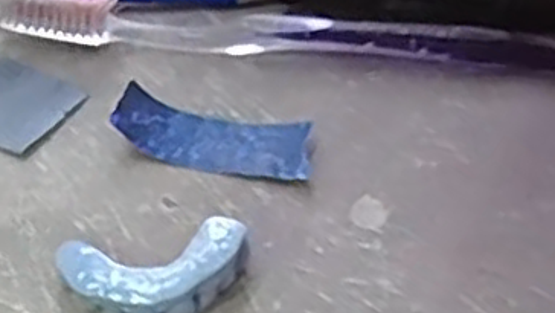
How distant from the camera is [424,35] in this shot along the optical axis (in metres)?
0.311

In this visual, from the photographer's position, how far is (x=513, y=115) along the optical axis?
12.11 inches

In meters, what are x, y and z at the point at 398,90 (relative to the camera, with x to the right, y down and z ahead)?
(0.038, -0.021, 0.311)

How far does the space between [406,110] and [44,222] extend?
0.379 feet

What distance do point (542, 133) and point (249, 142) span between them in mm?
90

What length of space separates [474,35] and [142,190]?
0.385ft

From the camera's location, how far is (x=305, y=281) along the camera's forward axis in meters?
0.262

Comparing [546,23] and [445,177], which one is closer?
[445,177]

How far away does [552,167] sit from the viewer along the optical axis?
29.4 cm

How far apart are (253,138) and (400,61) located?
2.27 inches

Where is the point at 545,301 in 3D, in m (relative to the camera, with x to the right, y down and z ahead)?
(0.071, 0.038, 0.264)

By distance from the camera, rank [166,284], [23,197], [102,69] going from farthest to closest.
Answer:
[102,69]
[23,197]
[166,284]

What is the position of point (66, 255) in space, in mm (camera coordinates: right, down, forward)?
(-54, 25, 248)

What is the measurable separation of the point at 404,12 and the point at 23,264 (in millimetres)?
148

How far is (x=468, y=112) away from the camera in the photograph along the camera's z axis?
1.008 ft

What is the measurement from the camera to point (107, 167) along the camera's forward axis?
281 mm

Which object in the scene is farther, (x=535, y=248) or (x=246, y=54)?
(x=246, y=54)

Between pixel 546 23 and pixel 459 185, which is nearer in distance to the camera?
pixel 459 185

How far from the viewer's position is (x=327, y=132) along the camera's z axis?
0.973 feet

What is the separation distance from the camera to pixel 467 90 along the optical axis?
313mm

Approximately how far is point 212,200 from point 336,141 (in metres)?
0.044

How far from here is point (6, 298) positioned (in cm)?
25.1

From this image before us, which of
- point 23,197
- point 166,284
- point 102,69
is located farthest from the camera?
point 102,69
